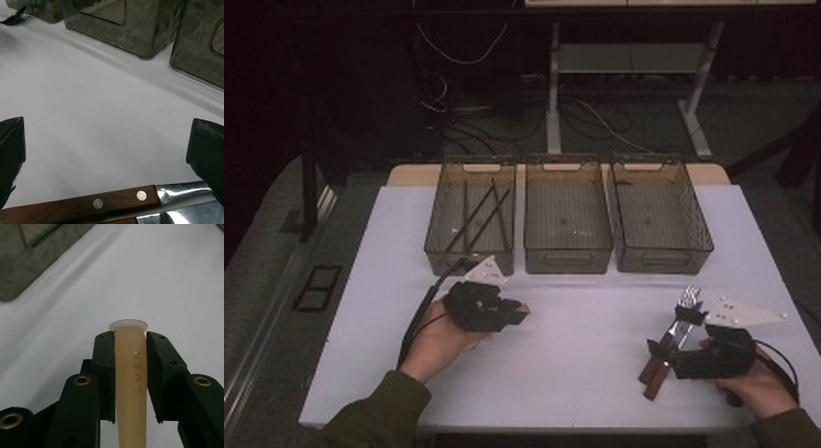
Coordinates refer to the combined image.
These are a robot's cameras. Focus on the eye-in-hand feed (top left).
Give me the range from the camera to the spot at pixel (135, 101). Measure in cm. 19.3 cm
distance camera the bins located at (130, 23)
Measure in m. 0.219 m
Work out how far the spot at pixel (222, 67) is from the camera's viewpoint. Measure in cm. 19.0 cm
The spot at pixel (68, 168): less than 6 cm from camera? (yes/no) no
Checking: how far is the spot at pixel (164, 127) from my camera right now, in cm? 17.3 cm
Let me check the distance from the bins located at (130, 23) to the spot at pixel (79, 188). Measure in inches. 6.8 in
